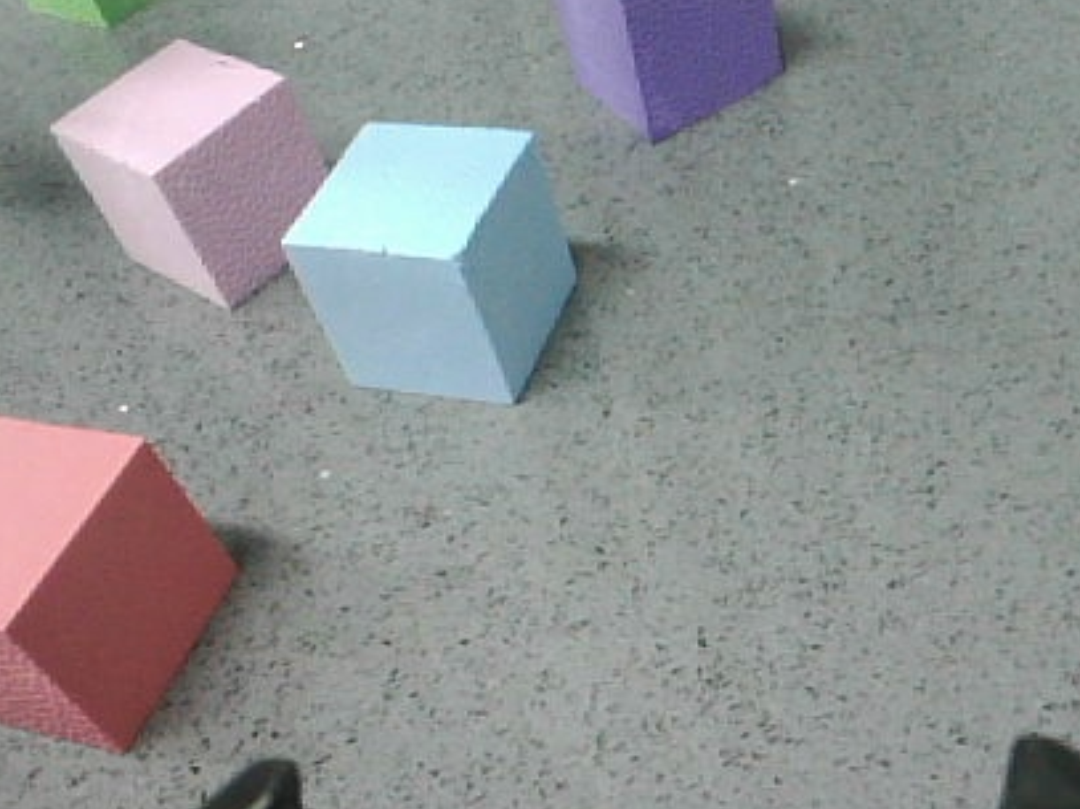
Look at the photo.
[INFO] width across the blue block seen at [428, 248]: 3.6 in.
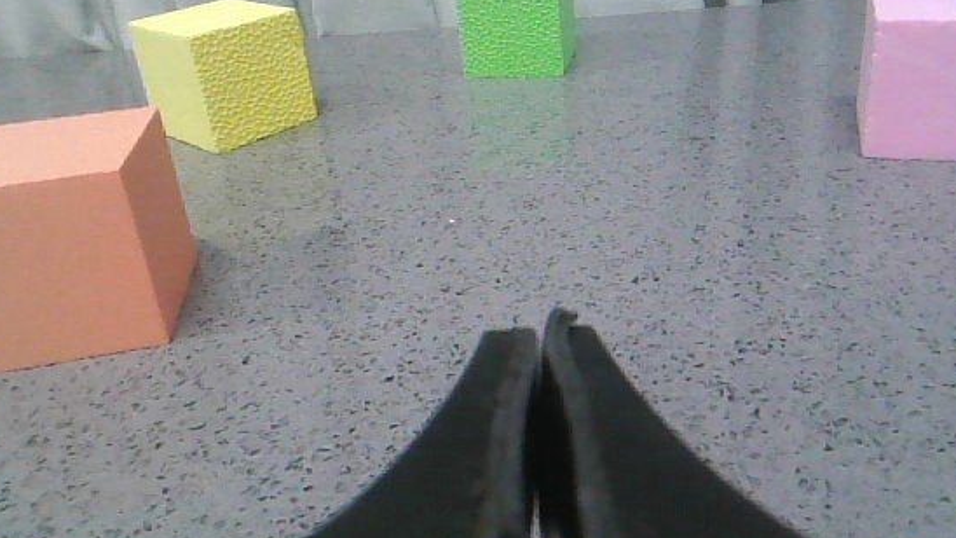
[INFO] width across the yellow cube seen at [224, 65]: 3.3 in.
